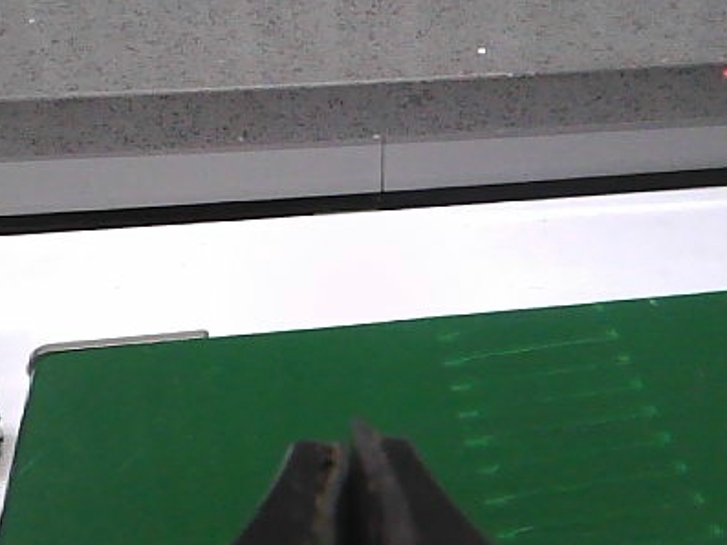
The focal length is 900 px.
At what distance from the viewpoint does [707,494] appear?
0.336 meters

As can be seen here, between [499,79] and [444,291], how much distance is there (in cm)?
13.1

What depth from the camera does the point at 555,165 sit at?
1.974ft

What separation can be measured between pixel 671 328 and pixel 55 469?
269mm

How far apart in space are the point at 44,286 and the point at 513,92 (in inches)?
12.04

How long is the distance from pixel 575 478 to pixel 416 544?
270 millimetres

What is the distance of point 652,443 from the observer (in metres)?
0.355

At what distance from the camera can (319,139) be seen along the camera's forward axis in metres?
0.562

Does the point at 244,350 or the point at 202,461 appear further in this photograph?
the point at 244,350

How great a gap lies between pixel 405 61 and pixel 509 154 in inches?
3.69

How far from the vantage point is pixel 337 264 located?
554mm

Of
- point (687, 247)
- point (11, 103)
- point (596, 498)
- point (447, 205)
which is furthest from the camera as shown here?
point (447, 205)

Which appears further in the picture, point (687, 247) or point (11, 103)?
point (687, 247)

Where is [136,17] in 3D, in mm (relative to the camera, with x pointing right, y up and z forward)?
(-153, 171, 607)

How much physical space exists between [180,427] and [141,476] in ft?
0.090

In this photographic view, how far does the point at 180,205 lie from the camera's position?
1.932ft

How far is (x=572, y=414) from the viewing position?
0.367 metres

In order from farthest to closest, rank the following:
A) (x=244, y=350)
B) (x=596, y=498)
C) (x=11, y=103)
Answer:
(x=11, y=103), (x=244, y=350), (x=596, y=498)

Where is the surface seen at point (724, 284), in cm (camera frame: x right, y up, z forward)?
(21.3, -0.7, 53.8)

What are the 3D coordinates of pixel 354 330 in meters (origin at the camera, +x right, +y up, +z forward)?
(-0.004, -0.026, 0.406)

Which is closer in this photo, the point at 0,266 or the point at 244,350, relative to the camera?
the point at 244,350

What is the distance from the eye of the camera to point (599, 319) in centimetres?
41.2

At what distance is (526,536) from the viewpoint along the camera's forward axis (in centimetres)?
32.2
